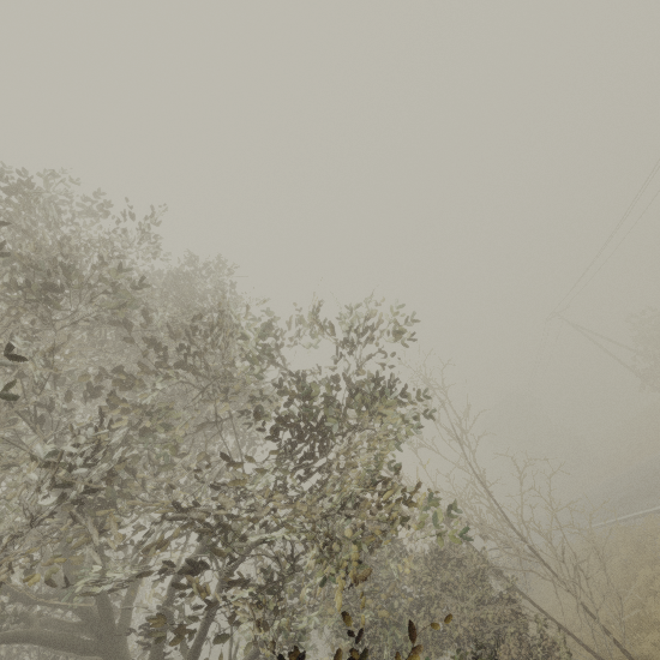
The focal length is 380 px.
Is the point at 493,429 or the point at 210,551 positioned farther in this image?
the point at 493,429

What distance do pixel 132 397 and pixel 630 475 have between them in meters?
32.3

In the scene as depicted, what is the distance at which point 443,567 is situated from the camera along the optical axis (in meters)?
10.5

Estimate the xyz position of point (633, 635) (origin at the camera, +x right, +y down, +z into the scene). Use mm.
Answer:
(8140, 8204, 10212)

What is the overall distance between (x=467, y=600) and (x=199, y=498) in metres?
8.73

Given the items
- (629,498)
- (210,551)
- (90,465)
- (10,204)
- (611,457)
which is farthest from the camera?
(611,457)

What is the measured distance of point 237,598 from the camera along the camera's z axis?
4586 millimetres

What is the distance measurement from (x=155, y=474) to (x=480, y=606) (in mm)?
8943

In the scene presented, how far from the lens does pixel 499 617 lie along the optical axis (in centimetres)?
988

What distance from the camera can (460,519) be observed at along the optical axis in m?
11.5

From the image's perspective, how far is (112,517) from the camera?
4.10 m

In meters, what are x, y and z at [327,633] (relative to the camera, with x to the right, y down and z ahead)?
(-0.17, 18.78, 24.10)

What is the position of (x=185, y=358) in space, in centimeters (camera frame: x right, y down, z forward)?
(-204, 40, 550)

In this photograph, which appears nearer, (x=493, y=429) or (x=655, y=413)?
(x=655, y=413)

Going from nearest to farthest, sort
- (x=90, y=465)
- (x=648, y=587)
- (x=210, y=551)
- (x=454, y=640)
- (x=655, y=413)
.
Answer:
1. (x=90, y=465)
2. (x=210, y=551)
3. (x=454, y=640)
4. (x=648, y=587)
5. (x=655, y=413)

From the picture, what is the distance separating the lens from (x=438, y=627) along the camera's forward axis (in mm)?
3103

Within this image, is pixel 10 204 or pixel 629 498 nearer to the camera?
pixel 10 204

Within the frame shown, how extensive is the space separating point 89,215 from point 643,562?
64.2ft

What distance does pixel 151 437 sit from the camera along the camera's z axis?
507 cm

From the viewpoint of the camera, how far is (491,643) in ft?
31.3

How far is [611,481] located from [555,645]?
27.5 metres
